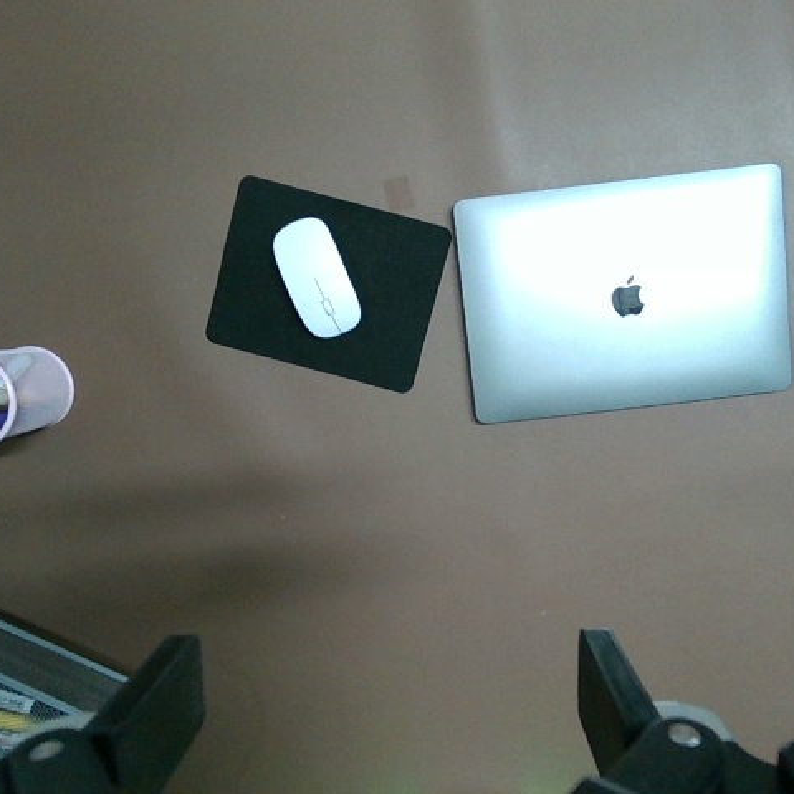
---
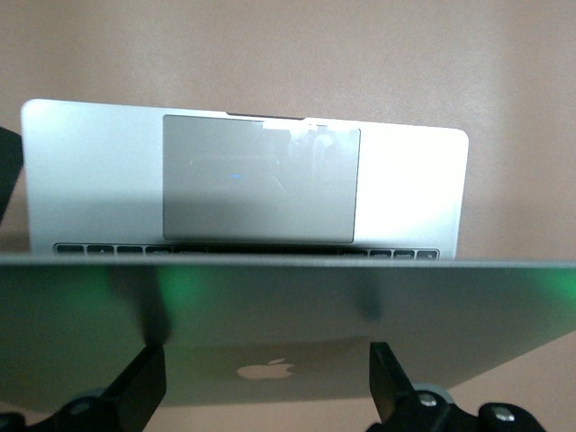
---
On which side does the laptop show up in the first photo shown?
right
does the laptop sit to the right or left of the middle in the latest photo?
left
